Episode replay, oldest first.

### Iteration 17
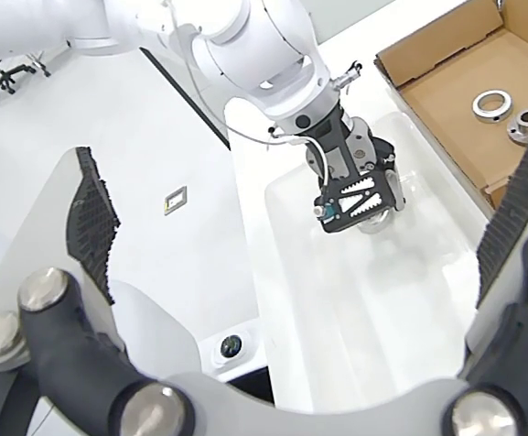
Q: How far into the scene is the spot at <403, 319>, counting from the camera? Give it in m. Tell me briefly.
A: Close to 0.47 m.
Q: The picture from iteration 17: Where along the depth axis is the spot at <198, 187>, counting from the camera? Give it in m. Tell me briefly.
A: About 1.91 m from the camera.

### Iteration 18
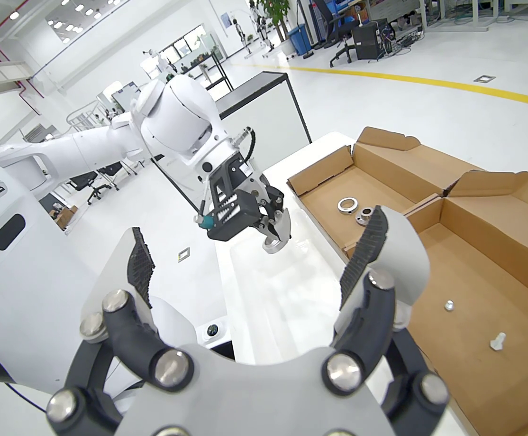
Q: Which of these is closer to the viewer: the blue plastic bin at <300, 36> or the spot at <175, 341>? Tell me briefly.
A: The spot at <175, 341>, I think.
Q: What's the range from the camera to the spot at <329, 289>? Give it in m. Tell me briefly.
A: The spot at <329, 289> sits about 0.47 m away.
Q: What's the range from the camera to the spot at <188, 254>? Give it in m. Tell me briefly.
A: I'd estimate 1.81 m.
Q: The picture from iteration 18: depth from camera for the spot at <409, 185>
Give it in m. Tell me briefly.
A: Roughly 0.52 m.
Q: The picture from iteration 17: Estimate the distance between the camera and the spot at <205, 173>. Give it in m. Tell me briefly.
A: It's roughly 1.94 m from the lens.
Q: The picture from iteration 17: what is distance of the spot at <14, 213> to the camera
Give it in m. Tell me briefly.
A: Roughly 2.72 m.
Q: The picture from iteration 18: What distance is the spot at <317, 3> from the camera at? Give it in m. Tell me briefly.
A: That's 3.14 m.
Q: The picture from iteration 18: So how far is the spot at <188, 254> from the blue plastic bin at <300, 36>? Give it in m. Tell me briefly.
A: About 4.75 m, straight-line.
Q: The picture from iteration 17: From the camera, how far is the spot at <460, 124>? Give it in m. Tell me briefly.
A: Estimated at 0.55 m.
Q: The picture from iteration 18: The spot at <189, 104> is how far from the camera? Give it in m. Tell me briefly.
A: That's 0.29 m.
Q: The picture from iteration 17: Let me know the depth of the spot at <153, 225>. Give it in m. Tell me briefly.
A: 1.92 m from the camera.
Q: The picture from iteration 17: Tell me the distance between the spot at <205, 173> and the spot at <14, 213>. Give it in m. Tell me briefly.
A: approx 1.40 m
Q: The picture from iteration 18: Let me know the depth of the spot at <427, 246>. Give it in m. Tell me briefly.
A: That's 0.44 m.
